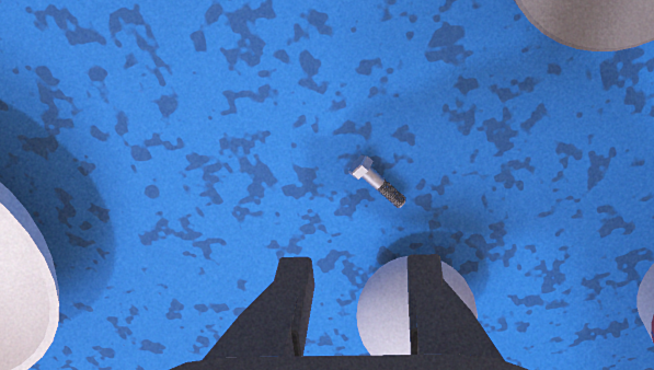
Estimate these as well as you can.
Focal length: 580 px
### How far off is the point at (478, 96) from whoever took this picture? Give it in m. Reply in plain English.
In camera coordinates, the point at (478, 96) has a depth of 0.182 meters.

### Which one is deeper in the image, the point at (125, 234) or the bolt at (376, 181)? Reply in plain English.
As for the bolt at (376, 181) and the point at (125, 234), the farther away is the point at (125, 234).

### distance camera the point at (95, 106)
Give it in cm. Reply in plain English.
The estimated depth of the point at (95, 106) from the camera is 19.7 centimeters.

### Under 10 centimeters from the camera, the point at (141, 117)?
No.

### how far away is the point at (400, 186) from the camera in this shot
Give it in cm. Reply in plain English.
The distance from the camera to the point at (400, 186) is 20.1 centimeters.

